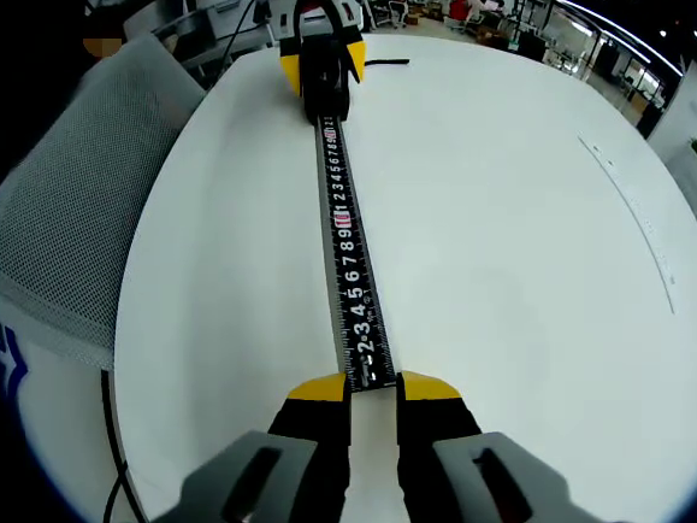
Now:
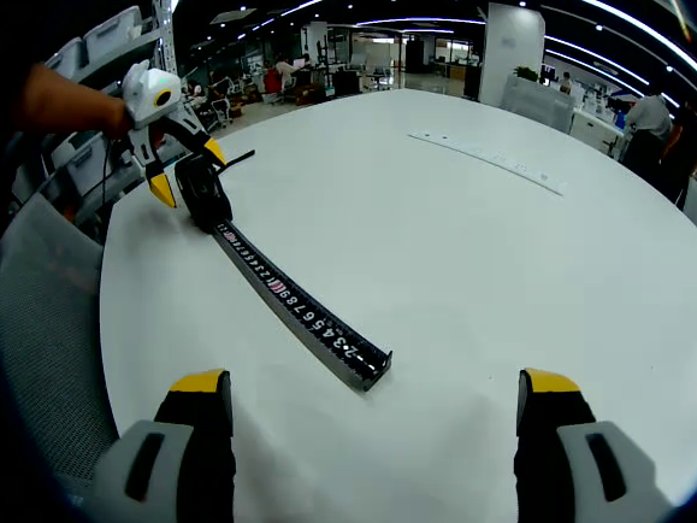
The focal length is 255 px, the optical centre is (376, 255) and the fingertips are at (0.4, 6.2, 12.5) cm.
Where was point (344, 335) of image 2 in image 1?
[372, 325]
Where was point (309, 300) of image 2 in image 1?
[364, 258]
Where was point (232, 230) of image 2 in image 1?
[337, 129]
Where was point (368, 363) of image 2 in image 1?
[370, 371]
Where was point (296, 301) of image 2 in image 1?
[350, 250]
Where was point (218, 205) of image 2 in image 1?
[334, 98]
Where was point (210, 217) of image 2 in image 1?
[320, 107]
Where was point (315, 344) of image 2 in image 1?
[337, 313]
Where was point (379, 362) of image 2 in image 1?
[384, 378]
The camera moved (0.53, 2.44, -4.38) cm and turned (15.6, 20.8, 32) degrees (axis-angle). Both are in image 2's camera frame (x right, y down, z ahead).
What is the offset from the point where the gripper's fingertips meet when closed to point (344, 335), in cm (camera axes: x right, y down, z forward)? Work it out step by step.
In image 1: (372, 325)
Lens distortion: small
Without the rotation = (372, 325) rotated by (-15.6, -20.8, -32) degrees = (341, 428)
Disparity in y = 428 − 335 = 93 px
Pixels from centre = 428 − 255 = 173 px
Depth = (focal length × move down − pixels from centre × move ahead) / disparity = (255 × 2.44 − 173 × (-4.38)) / 93 = (622.2 − (-757.74)) / 93 = 1379.94 / 93 = 14.8 cm
Right of the camera ≈ -1.9 cm
Down from the camera ≈ 4.8 cm
Offset = (right, down, depth) − fingertips = (-1.9, 4.8, 14.8) − (0.4, 6.2, 12.5) = (-2.3, -1.4, 2.3) cm
Between the fingers? no
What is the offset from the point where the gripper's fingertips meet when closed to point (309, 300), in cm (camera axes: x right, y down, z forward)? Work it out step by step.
In image 1: (364, 258)
Lens distortion: small
Without the rotation = (364, 258) rotated by (-15.6, -20.8, -32) degrees = (292, 364)
Disparity in y = 364 − 300 = 64 px
Pixels from centre = 364 − 255 = 109 px
Depth = (focal length × move down − pixels from centre × move ahead) / disparity = (255 × 2.44 − 109 × (-4.38)) / 64 = (622.2 − (-477.42)) / 64 = 1099.62 / 64 = 17.2 cm
Right of the camera = (x − centre x) × depth / focal length = (309 − 376) × 17.2 / 255 = -4.5 cm
Down from the camera = (y − centre y) × depth / focal length = (300 − 255) × 17.2 / 255 = 3.0 cm
Offset = (right, down, depth) − fingertips = (-4.5, 3.0, 17.2) − (0.4, 6.2, 12.5) = (-4.9, -3.2, 4.7) cm
Between the fingers? no
